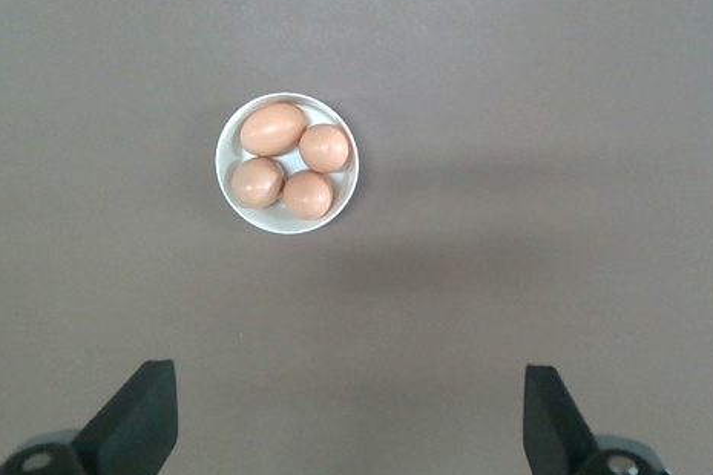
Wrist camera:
**Question:** Is the bowl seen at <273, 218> within a radius of 70cm around the gripper fingertips?
A) Yes B) No
**Answer:** A

**Question:** Lateral offset, tool tip to the egg seen at <273, 129>?
A) left 8.7cm B) right 8.7cm
**Answer:** A

**Question:** Report the depth value at the egg seen at <273, 129>.
A) 49.6cm B) 91.7cm C) 314.3cm D) 169.8cm
**Answer:** A

